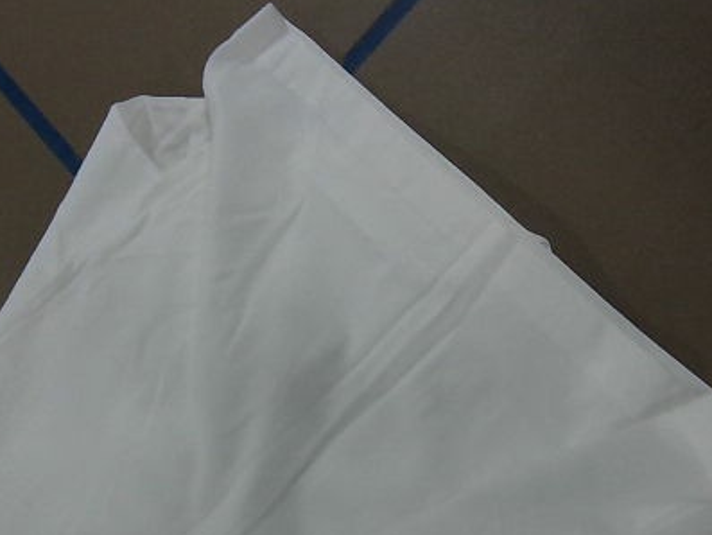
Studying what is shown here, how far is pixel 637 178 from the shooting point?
0.344 meters

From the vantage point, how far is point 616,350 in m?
0.331

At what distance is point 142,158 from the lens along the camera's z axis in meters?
0.437

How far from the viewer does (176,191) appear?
426 mm

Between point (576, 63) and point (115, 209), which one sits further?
point (115, 209)

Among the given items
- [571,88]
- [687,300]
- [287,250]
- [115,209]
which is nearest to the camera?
[687,300]

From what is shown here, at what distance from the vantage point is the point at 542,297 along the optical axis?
34.6cm

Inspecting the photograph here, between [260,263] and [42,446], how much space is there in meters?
0.147

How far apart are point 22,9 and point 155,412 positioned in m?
0.253

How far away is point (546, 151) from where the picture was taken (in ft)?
1.183

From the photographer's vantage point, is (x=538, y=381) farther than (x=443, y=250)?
No

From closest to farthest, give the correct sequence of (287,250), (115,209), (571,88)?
(571,88)
(287,250)
(115,209)

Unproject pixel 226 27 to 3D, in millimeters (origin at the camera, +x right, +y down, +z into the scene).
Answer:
(-66, -123, 439)

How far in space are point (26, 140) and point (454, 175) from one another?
25.2 centimetres

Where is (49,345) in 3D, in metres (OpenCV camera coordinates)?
(-0.157, 0.041, 0.435)

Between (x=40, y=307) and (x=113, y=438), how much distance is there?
85 millimetres

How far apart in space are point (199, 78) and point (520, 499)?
26.5 cm

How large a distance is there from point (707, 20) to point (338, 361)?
0.215m

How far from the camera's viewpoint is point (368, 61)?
1.320 feet

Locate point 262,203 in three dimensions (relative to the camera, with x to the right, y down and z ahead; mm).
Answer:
(-45, -30, 405)

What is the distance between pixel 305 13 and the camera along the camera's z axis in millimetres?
422

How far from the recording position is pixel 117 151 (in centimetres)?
44.2
